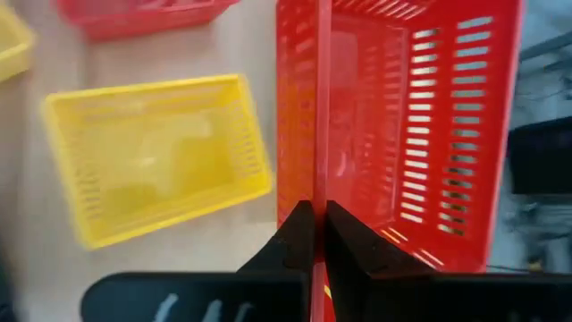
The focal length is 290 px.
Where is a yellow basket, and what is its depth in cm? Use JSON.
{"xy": [157, 146], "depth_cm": 27.5}
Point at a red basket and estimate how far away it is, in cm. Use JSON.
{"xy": [110, 19], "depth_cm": 22.2}
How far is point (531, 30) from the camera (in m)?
2.351
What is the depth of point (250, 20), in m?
0.334
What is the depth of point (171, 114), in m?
0.283
